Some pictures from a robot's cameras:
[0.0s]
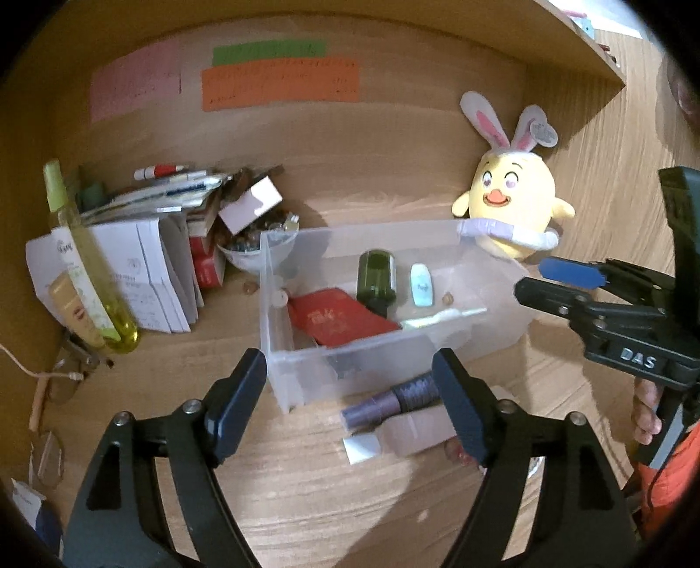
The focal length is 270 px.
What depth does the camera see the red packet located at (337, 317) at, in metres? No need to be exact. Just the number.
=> 0.22
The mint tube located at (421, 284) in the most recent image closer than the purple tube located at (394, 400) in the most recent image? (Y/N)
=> N
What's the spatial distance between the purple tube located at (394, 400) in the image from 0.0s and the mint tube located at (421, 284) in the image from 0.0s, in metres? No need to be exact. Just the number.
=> 0.15
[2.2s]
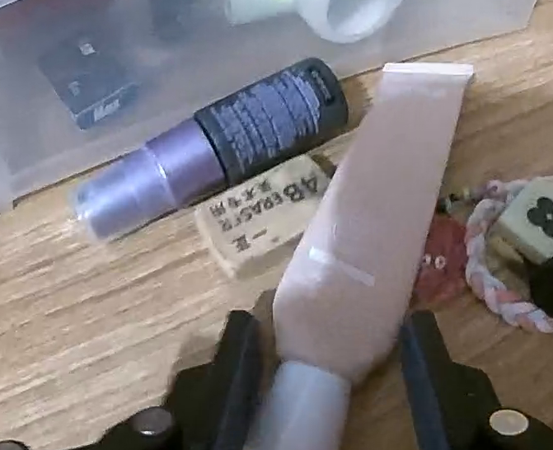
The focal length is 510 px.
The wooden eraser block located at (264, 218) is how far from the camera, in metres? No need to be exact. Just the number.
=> 0.14
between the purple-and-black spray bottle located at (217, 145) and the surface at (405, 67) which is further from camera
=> surface at (405, 67)
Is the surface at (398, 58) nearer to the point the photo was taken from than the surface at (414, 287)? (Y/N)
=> N
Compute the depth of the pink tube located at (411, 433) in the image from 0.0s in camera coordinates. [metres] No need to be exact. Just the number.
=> 0.17
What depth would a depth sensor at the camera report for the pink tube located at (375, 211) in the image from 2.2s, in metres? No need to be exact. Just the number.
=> 0.14
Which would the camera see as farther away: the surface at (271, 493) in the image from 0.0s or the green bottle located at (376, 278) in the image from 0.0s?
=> green bottle located at (376, 278) in the image from 0.0s
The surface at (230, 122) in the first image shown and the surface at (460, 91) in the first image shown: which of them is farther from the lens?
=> surface at (460, 91) in the first image shown
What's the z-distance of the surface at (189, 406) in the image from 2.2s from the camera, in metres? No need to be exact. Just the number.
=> 0.09
